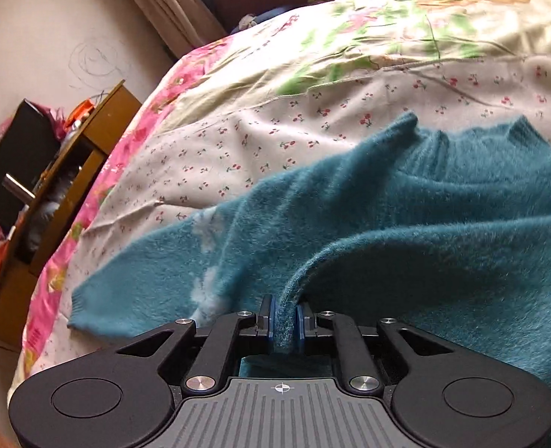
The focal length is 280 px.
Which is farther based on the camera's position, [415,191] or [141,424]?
[415,191]

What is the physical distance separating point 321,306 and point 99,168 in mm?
1297

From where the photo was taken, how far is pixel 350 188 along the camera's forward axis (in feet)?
0.636

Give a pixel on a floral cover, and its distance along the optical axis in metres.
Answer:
(358, 41), 0.347 metres

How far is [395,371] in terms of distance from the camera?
0.210ft

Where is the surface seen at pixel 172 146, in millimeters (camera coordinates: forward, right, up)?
(419, -166, 126)

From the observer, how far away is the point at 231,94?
0.453m

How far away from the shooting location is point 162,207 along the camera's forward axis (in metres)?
0.338

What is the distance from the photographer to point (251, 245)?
0.222 meters

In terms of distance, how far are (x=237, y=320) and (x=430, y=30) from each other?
1.448 feet

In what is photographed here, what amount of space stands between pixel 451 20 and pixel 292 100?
302 millimetres

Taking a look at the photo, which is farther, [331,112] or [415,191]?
[331,112]

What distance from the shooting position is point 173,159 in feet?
1.281

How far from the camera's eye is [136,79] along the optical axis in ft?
5.490

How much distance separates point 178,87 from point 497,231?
94.8cm

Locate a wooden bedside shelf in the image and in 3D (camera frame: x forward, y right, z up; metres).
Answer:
[58,184], at (0.978, -0.985, 0.188)

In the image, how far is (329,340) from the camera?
0.087 metres

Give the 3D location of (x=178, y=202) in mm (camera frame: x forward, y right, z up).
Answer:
(330, -120, 27)

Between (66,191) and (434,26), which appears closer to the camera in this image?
(434,26)
